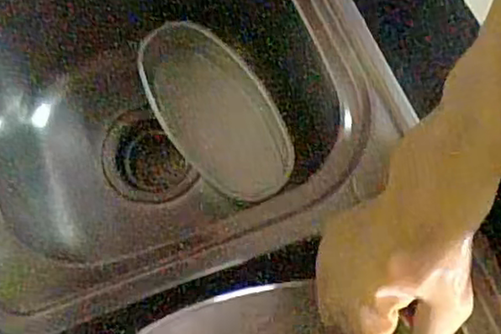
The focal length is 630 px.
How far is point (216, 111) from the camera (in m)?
0.676
